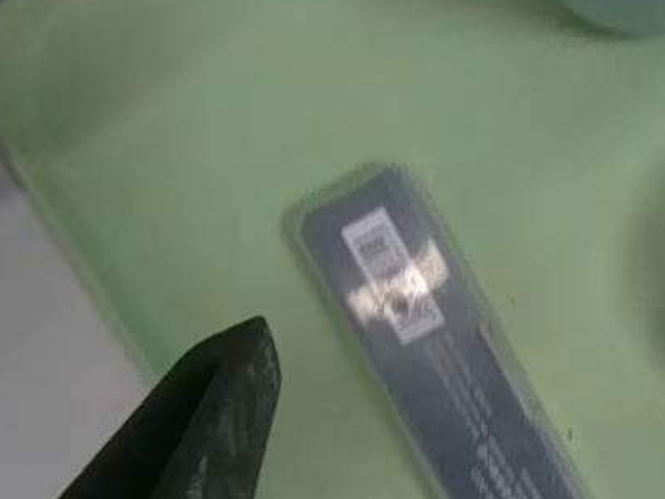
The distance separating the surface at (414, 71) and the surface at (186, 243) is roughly 7.9 cm.
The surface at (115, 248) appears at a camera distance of 32.0 cm.
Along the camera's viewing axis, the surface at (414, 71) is 30.1 cm out.
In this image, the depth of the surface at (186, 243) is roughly 31.4 cm.
